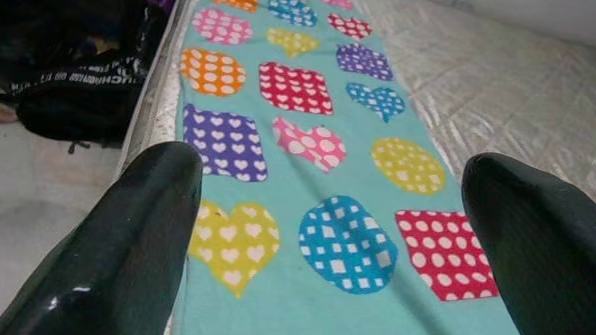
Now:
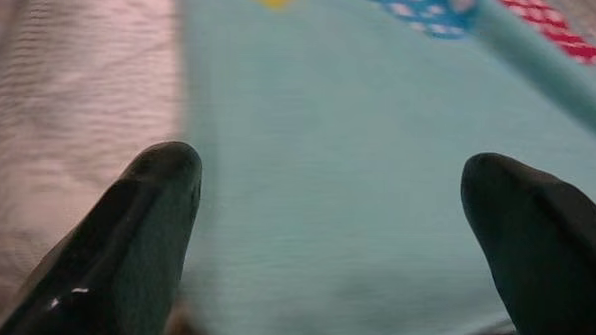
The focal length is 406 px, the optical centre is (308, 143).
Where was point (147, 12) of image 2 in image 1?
hidden
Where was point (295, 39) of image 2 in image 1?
[247, 320]
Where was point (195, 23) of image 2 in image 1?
[182, 319]
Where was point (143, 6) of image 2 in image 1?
hidden
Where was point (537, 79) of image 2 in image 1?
[432, 329]
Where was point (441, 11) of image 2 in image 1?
[370, 263]
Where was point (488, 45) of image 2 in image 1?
[401, 295]
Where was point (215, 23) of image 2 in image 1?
[195, 316]
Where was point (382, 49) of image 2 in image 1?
[309, 317]
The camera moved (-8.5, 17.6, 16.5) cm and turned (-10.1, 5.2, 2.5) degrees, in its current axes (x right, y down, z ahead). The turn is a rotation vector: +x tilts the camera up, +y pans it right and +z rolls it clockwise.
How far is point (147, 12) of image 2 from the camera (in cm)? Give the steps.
Match in image 1: hidden, so can't triangulate
Depth by eye ≈ 23.0 cm
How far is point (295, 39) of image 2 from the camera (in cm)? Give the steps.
Match in image 1: (247, 320)
Lens distortion: small
With the camera's turn undone = (247, 320) rotated by (10.1, -5.2, -2.5) degrees = (219, 245)
Parallax in y = 245 − 39 = 206 px
Pixels from centre = 245 − 143 = 102 px
Depth = (focal length × move down − pixels from centre × move ahead) ÷ parallax = (406 × 17.6 − 102 × 16.5) ÷ 206 = (7145.6 − 1683) ÷ 206 = 5462.6 ÷ 206 = 26.5 cm
